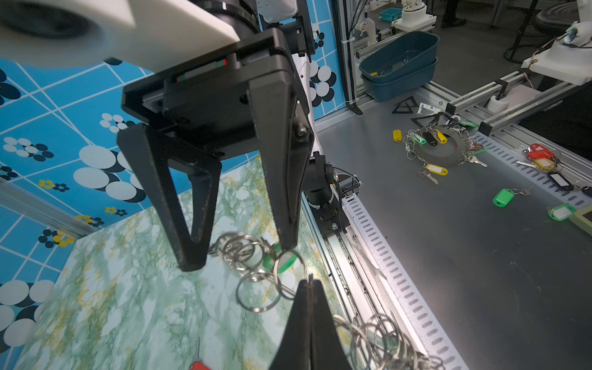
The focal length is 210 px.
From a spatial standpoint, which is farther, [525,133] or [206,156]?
[525,133]

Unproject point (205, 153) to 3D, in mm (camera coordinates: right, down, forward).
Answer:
(-75, -13, 151)

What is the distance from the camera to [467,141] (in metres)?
0.624

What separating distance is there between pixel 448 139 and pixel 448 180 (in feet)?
0.466

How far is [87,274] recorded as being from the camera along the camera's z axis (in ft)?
1.659

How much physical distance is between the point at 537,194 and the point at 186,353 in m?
0.830

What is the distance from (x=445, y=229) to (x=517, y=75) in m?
0.508

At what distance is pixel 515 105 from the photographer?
592 mm

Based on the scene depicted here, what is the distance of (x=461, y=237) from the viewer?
1.520 feet

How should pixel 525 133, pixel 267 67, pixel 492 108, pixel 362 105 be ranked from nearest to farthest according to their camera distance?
pixel 267 67
pixel 525 133
pixel 492 108
pixel 362 105

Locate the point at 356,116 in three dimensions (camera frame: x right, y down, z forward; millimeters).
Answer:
(192, -208, 825)

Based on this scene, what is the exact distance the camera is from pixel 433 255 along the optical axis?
0.444 m

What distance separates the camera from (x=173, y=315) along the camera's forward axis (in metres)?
0.419

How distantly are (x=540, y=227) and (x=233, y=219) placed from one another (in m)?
0.726

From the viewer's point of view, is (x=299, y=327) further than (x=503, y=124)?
No

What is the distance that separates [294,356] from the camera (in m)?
0.057

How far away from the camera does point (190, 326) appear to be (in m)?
0.403
